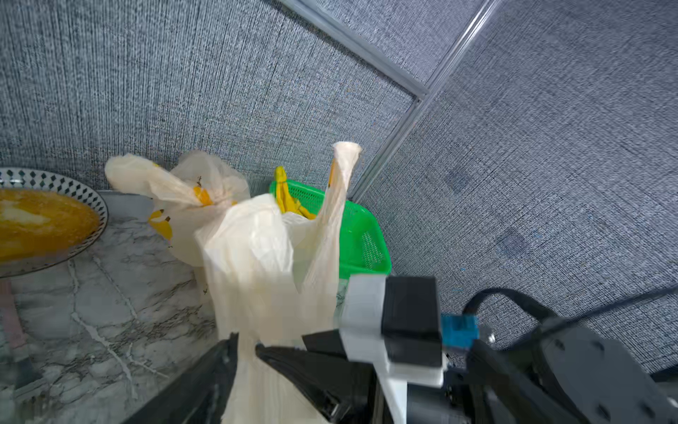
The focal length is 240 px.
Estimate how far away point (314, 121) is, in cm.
68.7
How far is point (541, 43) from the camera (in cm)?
59.4
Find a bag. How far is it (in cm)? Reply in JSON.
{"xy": [194, 192], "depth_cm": 33.6}
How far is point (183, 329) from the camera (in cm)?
40.8
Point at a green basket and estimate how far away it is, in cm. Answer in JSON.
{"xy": [363, 252], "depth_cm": 78.1}
